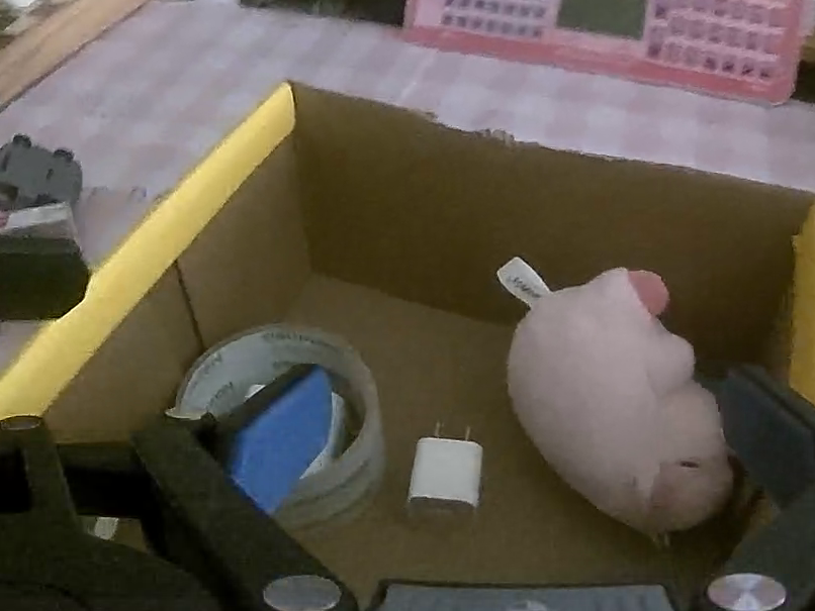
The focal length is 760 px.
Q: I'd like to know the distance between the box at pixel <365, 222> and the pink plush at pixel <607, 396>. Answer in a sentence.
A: From the box at pixel <365, 222> to the pink plush at pixel <607, 396> it is 14.9 cm.
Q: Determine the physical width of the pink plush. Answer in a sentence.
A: The real width of the pink plush is roughly 6.6 cm.
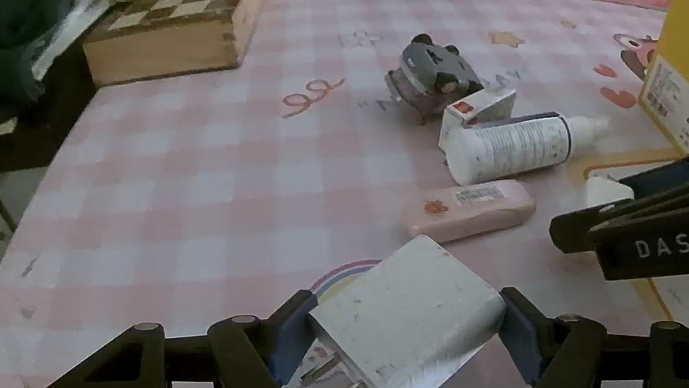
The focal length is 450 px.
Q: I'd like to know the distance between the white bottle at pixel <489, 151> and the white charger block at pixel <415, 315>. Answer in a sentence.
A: From the white bottle at pixel <489, 151> to the white charger block at pixel <415, 315> it is 13.1 cm.
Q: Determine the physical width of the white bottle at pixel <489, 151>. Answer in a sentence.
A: The real width of the white bottle at pixel <489, 151> is roughly 3.1 cm.
